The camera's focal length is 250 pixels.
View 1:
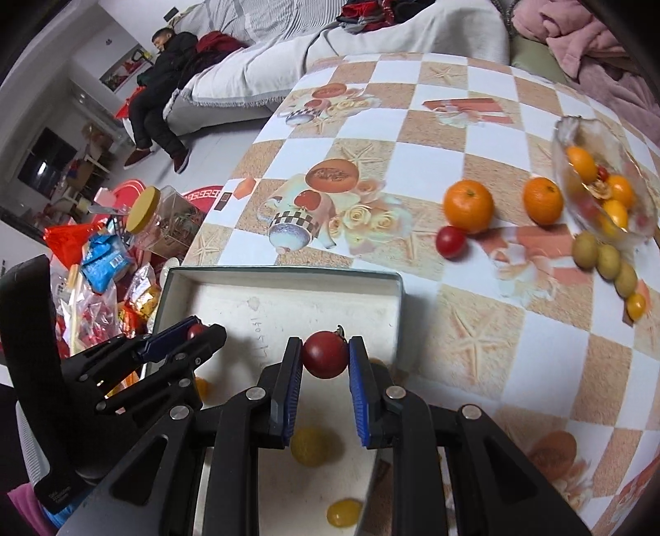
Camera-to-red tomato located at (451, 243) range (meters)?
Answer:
0.149 metres.
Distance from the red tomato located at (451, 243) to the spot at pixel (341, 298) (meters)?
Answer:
0.085 metres.
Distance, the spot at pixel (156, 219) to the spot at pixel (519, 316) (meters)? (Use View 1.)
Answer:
0.547 metres.
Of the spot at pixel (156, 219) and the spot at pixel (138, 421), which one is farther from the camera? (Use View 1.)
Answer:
The spot at pixel (156, 219).
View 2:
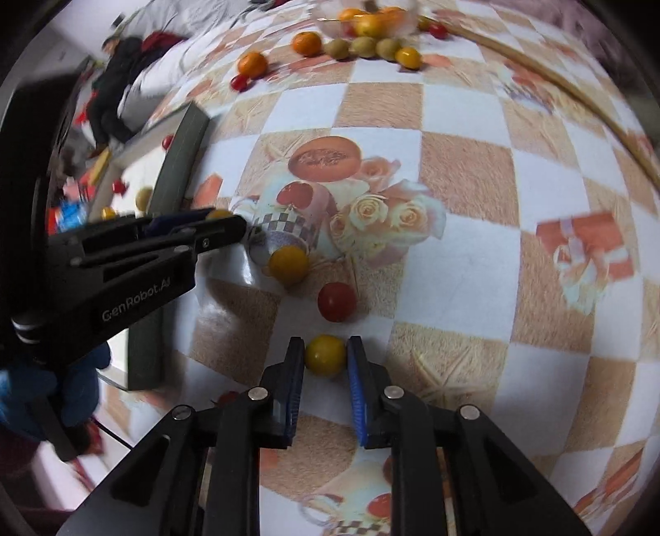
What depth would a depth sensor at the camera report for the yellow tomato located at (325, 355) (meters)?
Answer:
0.115 metres.
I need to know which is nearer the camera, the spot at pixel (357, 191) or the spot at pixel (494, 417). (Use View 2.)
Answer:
The spot at pixel (494, 417).
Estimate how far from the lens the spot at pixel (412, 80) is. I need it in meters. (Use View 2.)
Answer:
0.155 metres.
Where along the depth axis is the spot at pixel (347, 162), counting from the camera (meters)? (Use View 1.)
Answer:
0.222 metres.
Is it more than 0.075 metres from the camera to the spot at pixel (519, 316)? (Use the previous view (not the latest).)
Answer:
Yes.
